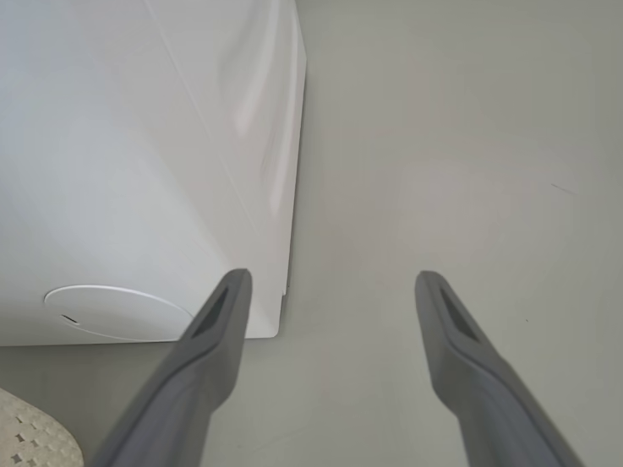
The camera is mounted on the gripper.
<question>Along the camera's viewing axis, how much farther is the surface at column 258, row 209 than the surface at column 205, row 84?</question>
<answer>82mm</answer>
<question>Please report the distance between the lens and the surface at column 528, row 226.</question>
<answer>388mm</answer>
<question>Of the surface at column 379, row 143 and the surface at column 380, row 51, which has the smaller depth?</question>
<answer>The surface at column 379, row 143</answer>
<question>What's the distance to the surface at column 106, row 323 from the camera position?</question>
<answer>330mm</answer>
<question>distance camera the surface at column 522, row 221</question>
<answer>393mm</answer>
